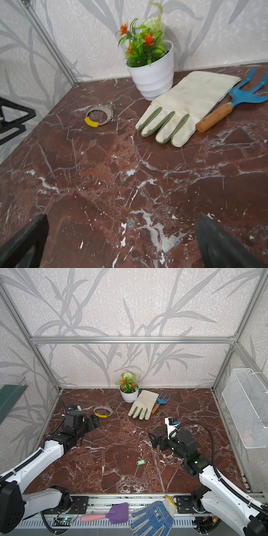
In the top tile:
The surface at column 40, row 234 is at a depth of 3.1 in.
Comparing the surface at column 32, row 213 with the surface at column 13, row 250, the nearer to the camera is the surface at column 13, row 250.
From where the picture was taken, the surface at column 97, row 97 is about 24.1 in away.
